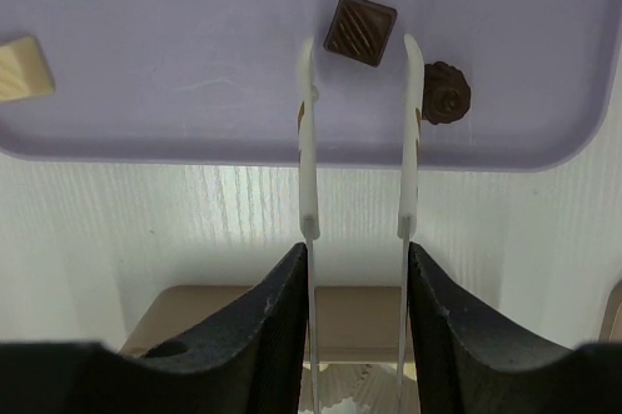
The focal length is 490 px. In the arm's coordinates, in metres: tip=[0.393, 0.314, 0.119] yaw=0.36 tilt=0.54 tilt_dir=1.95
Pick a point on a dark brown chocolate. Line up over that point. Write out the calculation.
Dark brown chocolate: pixel (361, 26)
Where the gripper would land: (360, 163)
Gap right in the picture ≈ 0.001 m
Gap up in the picture ≈ 0.065 m
Picture right, in the arm's axes = (cos(yaw), sin(yaw)) = (cos(0.36), sin(0.36)) = (0.936, 0.352)
Picture up, in the arm's axes = (-sin(yaw), cos(yaw)) = (-0.352, 0.936)
Move = gap right × picture right + gap up × picture up = 0.001 × (0.936, 0.352) + 0.065 × (-0.352, 0.936) = (-0.022, 0.061) m
Target = tip + move = (0.393, 0.314) + (-0.022, 0.061) = (0.371, 0.375) m
Length of the move = √((-0.022)² + 0.061²) = 0.065 m
Lined up to begin with (within 0.02 m)? 0.065 ≥ 0.02, so no
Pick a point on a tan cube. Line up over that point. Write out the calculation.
Tan cube: pixel (10, 71)
Where the gripper would land: (360, 163)
Gap right in the picture ≈ -0.157 m
Gap up in the picture ≈ 0.046 m
Picture right, in the arm's axes = (cos(yaw), sin(yaw)) = (cos(0.36), sin(0.36)) = (0.936, 0.352)
Picture up, in the arm's axes = (-sin(yaw), cos(yaw)) = (-0.352, 0.936)
Move = gap right × picture right + gap up × picture up = -0.157 × (0.936, 0.352) + 0.046 × (-0.352, 0.936) = (-0.163, -0.012) m
Target = tip + move = (0.393, 0.314) + (-0.163, -0.012) = (0.230, 0.302) m
Length of the move = √((-0.163)² + (-0.012)²) = 0.163 m
Lined up to begin with (within 0.02 m)? 0.163 ≥ 0.02, so no
